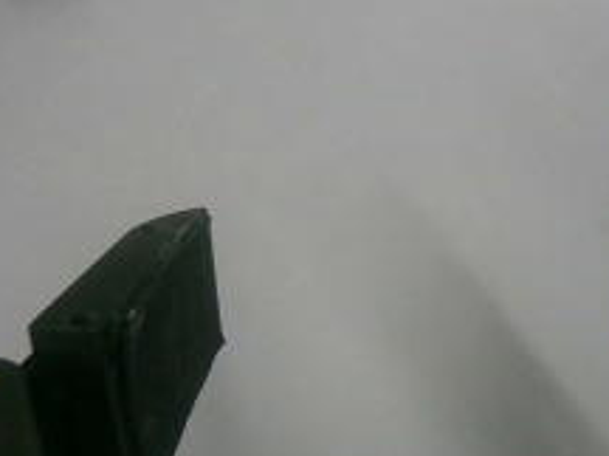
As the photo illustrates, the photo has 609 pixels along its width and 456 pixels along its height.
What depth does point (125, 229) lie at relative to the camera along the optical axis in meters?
0.187

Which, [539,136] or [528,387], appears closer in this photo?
[528,387]

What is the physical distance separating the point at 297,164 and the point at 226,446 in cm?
8.1

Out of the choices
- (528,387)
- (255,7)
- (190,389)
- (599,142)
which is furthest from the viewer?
(255,7)

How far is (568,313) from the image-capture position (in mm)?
141

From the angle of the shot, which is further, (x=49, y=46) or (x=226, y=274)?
(x=49, y=46)

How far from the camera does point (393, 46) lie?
0.196 m

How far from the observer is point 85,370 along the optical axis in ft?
0.236

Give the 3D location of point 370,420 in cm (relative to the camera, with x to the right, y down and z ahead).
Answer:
(1.6, 4.5, 14.1)

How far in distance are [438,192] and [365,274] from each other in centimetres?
3.1

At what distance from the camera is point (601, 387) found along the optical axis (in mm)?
131

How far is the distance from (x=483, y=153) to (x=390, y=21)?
0.061 meters

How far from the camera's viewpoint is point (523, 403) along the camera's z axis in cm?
13.4

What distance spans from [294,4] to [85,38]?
2.99 inches

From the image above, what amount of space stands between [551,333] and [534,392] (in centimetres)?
1.5

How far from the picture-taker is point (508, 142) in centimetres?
16.9

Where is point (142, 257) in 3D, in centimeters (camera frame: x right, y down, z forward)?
(-2.2, 0.4, 8.7)

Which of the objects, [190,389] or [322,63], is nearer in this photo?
[190,389]

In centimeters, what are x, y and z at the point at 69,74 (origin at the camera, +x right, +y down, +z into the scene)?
(-7.9, -5.2, 22.5)

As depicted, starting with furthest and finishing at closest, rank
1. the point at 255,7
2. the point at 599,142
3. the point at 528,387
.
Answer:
the point at 255,7 → the point at 599,142 → the point at 528,387

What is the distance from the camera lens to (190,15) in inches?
8.87

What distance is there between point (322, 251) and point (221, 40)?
9.1 cm

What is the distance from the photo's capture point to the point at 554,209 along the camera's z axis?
0.510 ft
